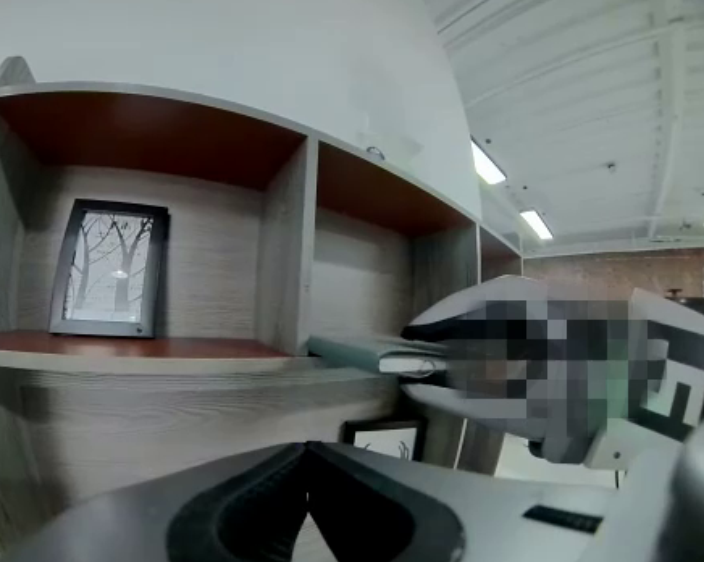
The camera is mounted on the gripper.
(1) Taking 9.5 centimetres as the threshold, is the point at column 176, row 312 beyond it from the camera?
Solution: yep
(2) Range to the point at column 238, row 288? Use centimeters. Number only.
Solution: 28.6
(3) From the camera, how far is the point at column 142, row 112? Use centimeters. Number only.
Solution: 14.5
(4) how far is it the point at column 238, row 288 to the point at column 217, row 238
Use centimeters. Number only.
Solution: 7.0
